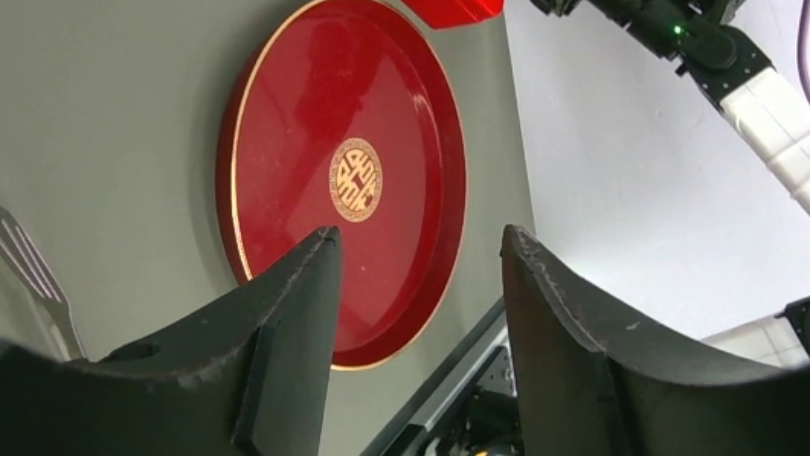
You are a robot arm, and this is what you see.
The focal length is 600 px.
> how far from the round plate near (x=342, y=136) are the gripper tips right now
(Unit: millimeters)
Approximately 351 millimeters.
